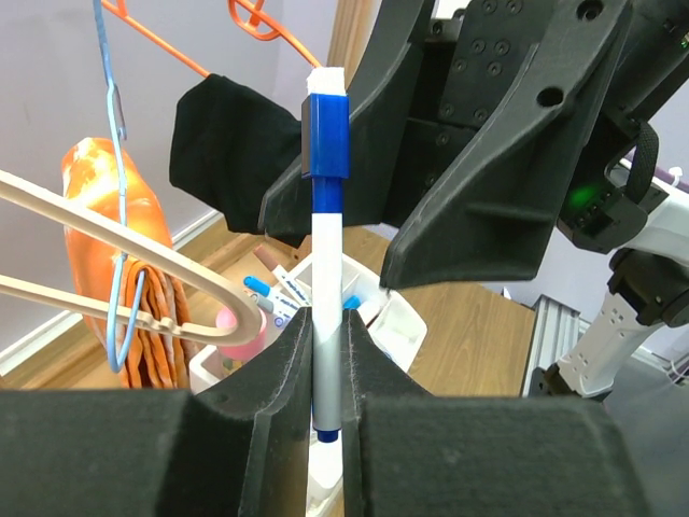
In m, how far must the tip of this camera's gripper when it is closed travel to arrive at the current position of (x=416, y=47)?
0.114

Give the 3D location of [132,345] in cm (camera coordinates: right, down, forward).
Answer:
(-17.8, 6.8, 34.8)

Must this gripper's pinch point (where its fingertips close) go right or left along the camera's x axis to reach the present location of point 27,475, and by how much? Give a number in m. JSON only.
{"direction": "left", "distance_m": 0.017}

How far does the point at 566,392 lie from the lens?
635 mm

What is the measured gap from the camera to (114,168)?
1.475ft

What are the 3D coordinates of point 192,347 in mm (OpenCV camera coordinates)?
(-164, 88, 444)

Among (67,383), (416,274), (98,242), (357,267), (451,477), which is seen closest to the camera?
(451,477)

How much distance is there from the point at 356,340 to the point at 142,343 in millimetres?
311

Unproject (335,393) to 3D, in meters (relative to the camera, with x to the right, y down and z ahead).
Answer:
(-0.004, 0.038, 0.124)

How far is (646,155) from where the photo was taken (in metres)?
0.240

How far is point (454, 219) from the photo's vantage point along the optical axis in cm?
12.3

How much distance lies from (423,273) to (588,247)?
0.212 metres

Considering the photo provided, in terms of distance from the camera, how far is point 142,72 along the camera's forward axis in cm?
62.8

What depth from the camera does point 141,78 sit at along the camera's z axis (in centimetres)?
63.2

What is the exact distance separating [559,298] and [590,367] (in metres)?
0.397

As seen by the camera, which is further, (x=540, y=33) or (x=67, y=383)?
(x=67, y=383)

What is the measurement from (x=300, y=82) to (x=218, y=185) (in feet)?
1.677

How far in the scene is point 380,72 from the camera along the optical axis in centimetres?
16.5

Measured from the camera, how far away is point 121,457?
0.031m

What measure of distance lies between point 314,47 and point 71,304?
0.764 metres

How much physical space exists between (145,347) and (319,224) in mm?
304

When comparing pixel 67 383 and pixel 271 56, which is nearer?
pixel 67 383

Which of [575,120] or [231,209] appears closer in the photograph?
[575,120]

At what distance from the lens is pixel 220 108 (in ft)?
1.578

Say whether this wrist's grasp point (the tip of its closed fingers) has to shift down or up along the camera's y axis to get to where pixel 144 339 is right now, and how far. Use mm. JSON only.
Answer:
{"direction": "down", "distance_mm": 46}

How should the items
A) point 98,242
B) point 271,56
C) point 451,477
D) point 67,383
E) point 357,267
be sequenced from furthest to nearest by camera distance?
point 271,56
point 67,383
point 357,267
point 98,242
point 451,477

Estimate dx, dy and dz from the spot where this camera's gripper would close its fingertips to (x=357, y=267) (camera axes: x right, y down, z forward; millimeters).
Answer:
(19, -14, 374)
